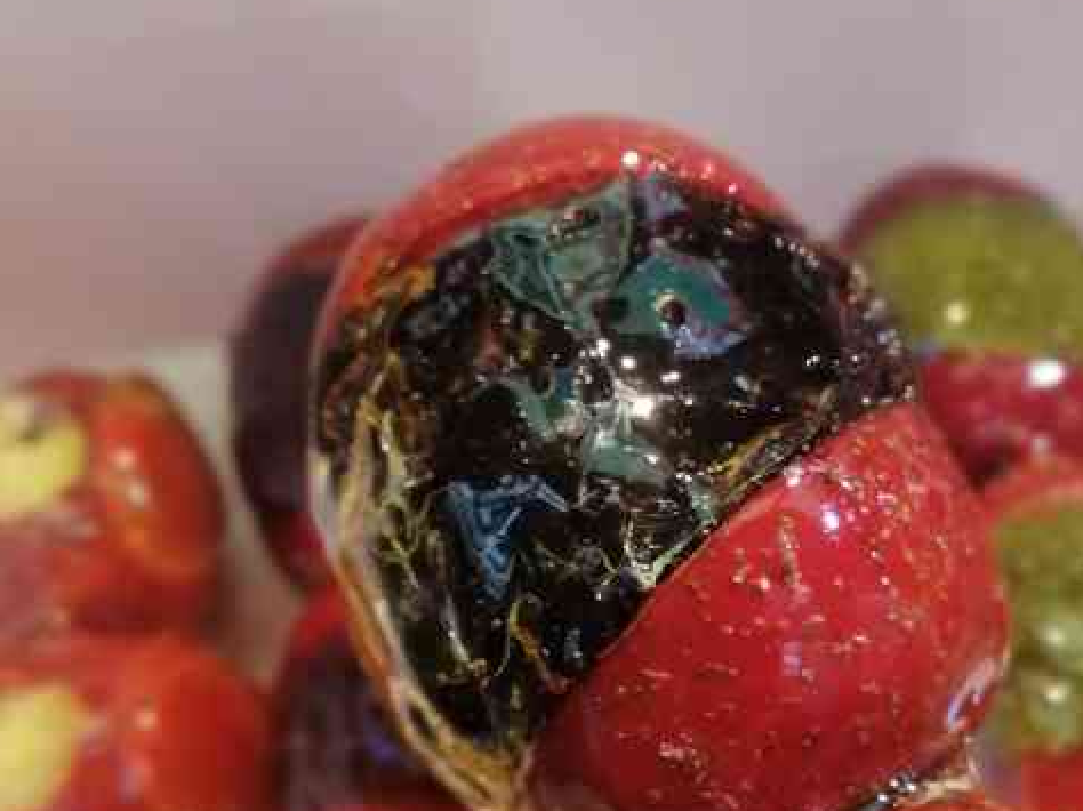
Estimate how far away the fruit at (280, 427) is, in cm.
22.7
